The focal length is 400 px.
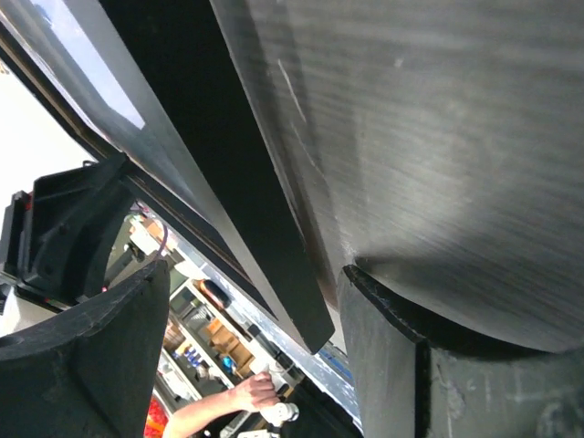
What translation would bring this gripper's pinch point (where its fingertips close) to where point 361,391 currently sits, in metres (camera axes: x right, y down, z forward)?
(0.035, 0.030, -0.033)

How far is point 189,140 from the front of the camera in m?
0.100

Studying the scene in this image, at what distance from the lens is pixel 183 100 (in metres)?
0.094

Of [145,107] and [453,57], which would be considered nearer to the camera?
[453,57]

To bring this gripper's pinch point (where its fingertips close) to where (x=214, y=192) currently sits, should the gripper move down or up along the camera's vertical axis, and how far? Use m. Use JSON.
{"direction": "up", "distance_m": 0.028}

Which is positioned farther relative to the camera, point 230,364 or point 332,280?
point 230,364

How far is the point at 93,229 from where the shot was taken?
32.1cm

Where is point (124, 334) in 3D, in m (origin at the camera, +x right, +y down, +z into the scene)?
(-0.042, 0.029, 0.095)

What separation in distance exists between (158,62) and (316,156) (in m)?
0.046

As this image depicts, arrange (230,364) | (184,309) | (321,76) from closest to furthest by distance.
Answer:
(321,76) → (230,364) → (184,309)

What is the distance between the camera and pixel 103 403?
82 millimetres

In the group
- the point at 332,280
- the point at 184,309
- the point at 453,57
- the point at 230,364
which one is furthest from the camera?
the point at 184,309

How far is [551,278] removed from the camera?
77mm

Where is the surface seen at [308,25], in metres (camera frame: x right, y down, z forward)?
(0.003, -0.035, 0.073)

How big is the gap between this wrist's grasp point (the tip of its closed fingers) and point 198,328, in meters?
4.429

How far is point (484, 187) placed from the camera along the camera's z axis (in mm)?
72

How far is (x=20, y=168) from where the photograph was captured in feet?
2.530

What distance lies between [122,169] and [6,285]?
126 mm

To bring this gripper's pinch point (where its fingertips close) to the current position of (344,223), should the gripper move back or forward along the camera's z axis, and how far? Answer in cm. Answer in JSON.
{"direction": "back", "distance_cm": 2.0}

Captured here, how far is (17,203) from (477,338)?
34.5cm

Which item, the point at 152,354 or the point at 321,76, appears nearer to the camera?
the point at 321,76

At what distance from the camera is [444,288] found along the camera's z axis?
0.112 meters

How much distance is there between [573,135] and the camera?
0.054m

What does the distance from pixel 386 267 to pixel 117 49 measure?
0.098 metres

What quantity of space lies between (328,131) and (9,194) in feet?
2.990

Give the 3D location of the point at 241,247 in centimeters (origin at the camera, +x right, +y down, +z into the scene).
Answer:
(-1.8, 1.0, 14.1)

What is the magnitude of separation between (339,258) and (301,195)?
3.5cm
